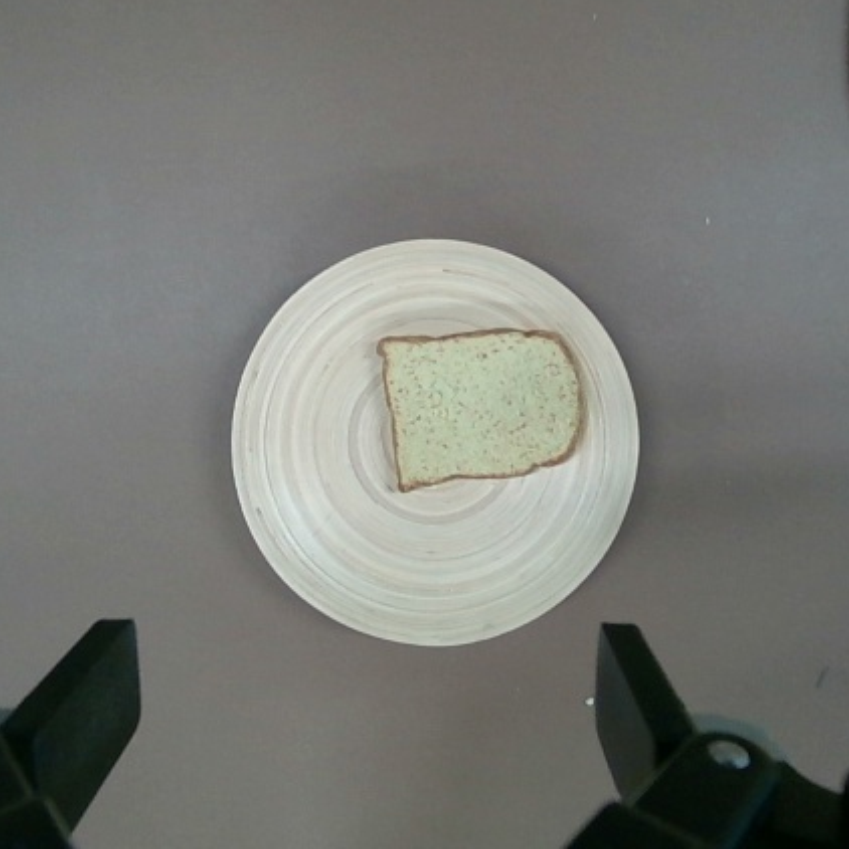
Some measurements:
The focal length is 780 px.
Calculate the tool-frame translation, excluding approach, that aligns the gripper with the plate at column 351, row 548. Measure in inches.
left: 1.6 in / down: 4.3 in

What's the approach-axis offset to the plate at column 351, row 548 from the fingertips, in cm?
about 42.8 cm

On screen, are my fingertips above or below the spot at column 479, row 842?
above

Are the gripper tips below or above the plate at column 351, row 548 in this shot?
below

